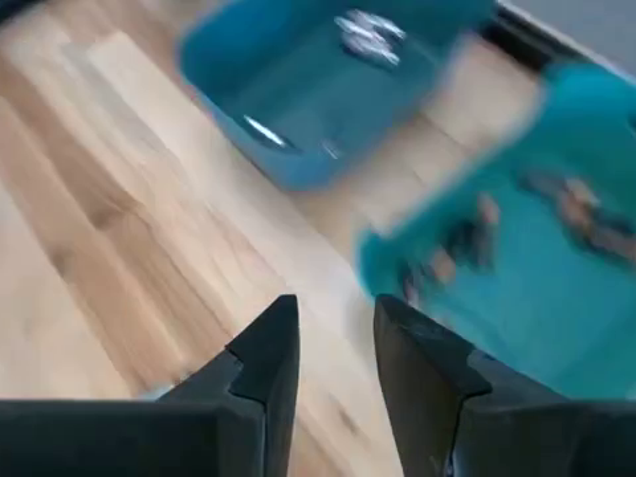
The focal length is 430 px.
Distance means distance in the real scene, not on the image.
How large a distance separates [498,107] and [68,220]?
36.3 cm

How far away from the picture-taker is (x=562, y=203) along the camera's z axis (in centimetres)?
31.2

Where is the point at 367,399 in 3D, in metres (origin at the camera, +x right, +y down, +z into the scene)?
(0.031, 0.104, 0.280)

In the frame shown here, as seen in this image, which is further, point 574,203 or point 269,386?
point 574,203

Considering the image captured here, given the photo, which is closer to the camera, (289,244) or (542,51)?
(289,244)

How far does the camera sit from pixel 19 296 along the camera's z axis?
0.323 meters

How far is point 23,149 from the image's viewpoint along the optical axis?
1.241ft

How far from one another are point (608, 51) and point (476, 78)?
0.353 feet

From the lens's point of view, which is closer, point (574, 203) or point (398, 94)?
point (574, 203)

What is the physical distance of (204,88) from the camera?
329 mm

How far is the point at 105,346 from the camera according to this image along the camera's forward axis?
0.303 m

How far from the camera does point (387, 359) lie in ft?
0.302

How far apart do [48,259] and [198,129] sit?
0.163m

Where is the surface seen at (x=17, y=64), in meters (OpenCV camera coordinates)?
(-0.307, -0.178, 0.421)

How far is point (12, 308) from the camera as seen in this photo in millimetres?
319

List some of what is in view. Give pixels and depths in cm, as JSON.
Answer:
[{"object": "green bin", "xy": [579, 239], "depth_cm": 30.5}]

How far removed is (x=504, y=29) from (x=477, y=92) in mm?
58

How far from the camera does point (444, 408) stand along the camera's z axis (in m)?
0.066
